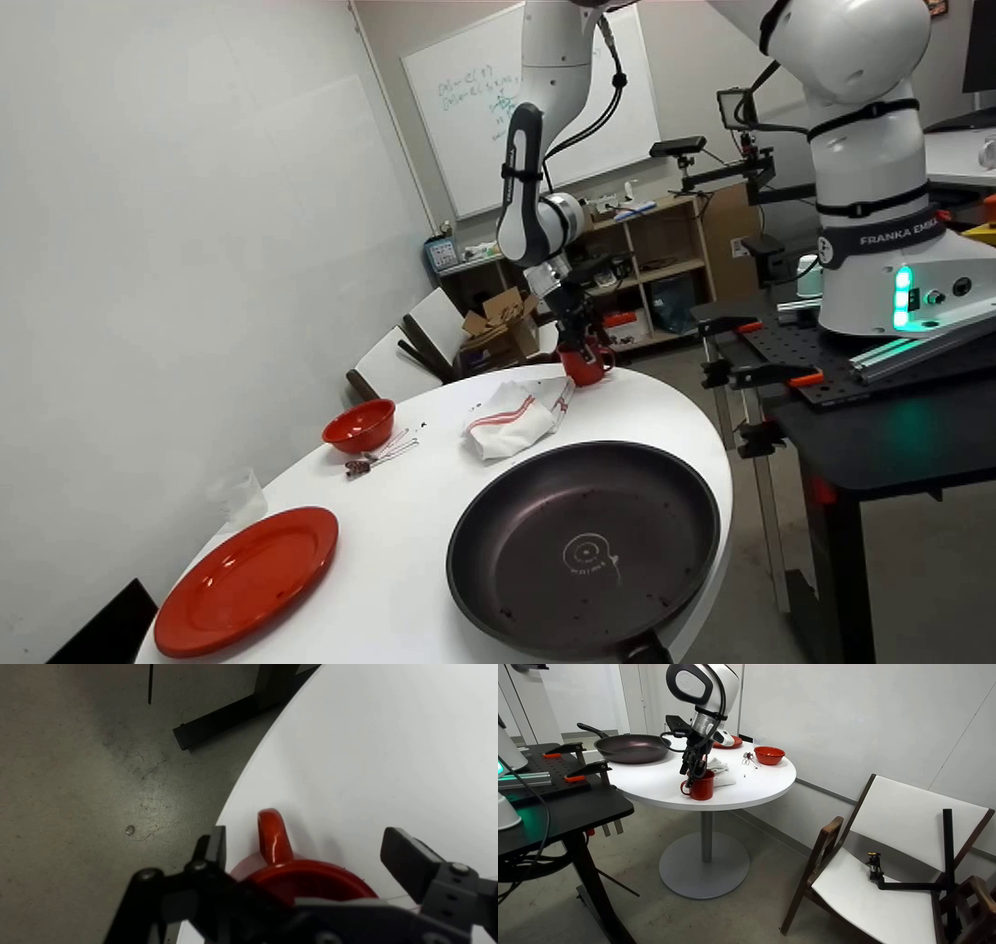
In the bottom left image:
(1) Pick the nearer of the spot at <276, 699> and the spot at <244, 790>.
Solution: spot at <244, 790>
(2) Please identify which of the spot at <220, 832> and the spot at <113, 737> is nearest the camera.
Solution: spot at <220, 832>
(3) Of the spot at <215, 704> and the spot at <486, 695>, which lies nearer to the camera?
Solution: spot at <486, 695>
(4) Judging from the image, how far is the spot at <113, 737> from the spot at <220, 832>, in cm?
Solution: 90.1
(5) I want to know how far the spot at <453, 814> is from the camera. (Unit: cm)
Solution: 21.8
